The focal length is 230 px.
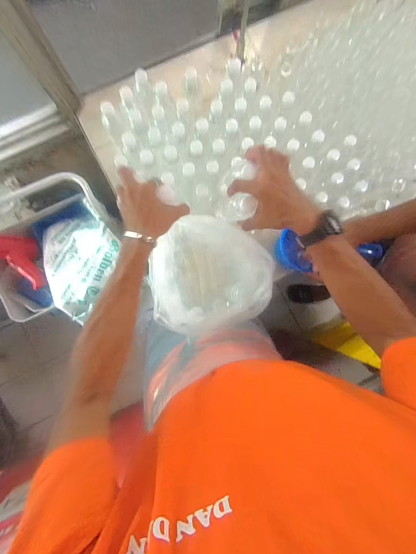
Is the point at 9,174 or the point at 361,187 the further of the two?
the point at 9,174

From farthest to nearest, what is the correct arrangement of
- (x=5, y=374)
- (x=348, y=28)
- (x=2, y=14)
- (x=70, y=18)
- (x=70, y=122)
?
(x=70, y=18) → (x=5, y=374) → (x=70, y=122) → (x=348, y=28) → (x=2, y=14)

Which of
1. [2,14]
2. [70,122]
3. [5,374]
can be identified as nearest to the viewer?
[2,14]

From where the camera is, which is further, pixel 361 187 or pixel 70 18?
pixel 70 18

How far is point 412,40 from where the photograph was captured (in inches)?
24.02

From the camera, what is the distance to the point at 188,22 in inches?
78.83

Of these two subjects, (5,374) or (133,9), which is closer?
(5,374)

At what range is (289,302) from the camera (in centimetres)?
149.4

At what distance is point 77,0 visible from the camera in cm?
170.1

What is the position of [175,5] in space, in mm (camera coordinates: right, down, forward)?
(-263, -2230, 1916)

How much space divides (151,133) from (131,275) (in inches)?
15.49

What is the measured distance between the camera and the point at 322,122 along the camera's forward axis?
591 mm

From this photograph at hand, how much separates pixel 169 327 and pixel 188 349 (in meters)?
0.060

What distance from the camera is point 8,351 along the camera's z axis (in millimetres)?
1451

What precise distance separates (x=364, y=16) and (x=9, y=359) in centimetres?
220.2

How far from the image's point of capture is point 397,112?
607 millimetres

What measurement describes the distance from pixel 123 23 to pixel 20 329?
98.13 inches

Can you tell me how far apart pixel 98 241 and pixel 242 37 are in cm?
68.0

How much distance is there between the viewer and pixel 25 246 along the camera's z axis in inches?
29.58

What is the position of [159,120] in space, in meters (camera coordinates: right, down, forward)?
(-0.115, -0.373, 0.553)

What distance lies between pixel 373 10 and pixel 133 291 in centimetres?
93.0

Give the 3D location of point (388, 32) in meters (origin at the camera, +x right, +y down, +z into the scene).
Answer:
(0.470, -0.635, 0.606)

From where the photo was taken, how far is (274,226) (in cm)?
39.7
